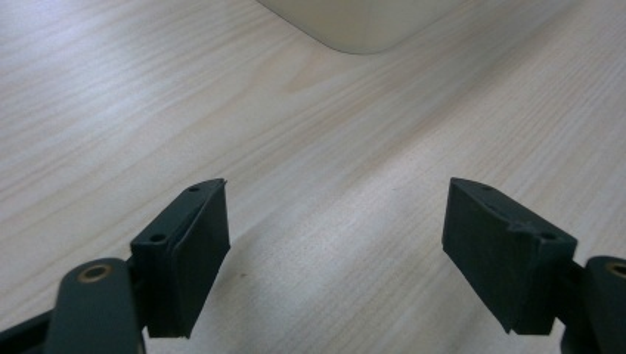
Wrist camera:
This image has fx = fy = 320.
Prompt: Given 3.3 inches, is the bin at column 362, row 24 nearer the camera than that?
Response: no

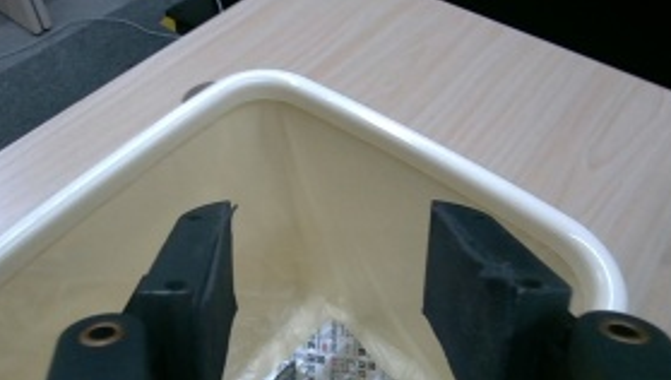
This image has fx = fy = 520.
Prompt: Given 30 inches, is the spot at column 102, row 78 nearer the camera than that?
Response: no

